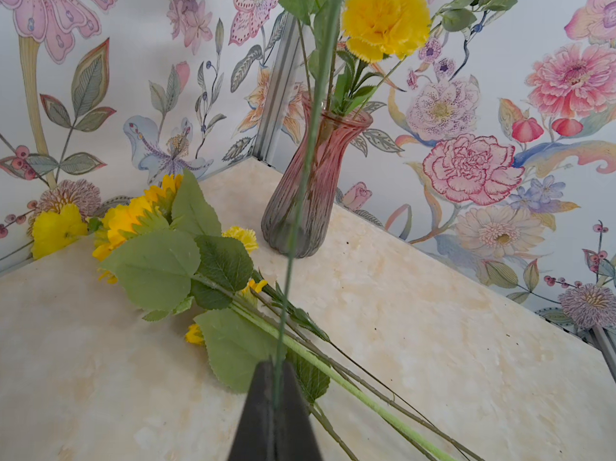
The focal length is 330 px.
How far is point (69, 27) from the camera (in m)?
0.314
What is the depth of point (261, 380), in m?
0.083
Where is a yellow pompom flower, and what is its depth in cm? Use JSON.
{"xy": [387, 17], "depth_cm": 24.8}
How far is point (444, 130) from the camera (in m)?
0.620
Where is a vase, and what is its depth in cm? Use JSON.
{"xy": [339, 129], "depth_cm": 39.9}
